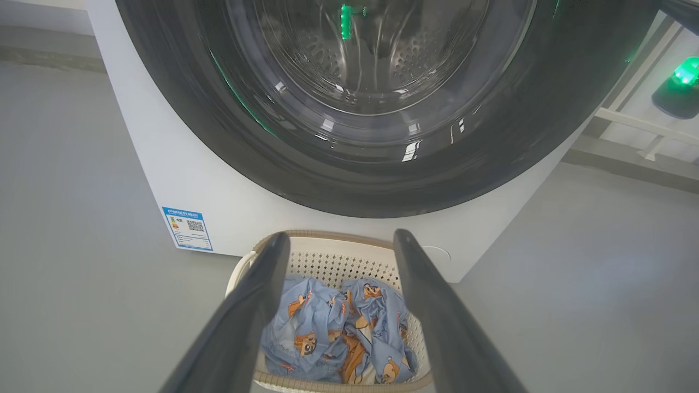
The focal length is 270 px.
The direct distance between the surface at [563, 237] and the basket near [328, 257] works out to 754 mm.
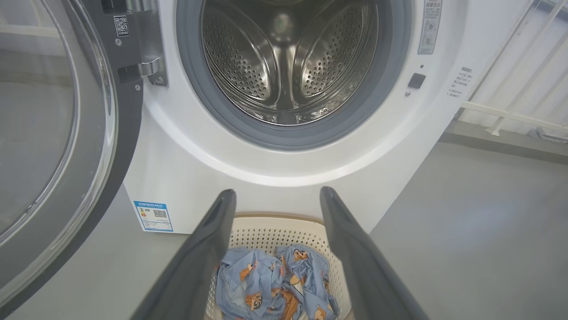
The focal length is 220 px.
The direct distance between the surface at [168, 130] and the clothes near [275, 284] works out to 338 mm.
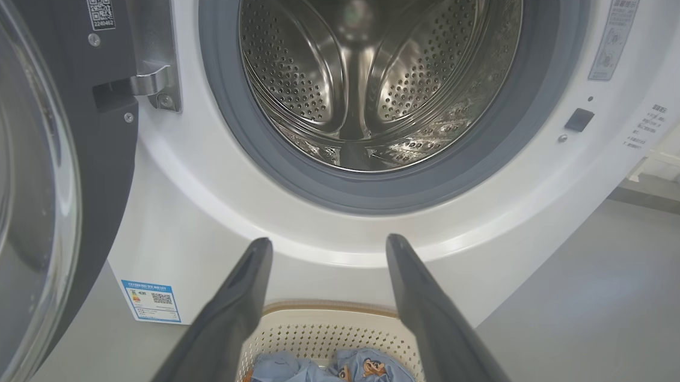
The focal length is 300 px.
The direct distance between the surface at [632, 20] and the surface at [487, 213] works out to 232 mm.
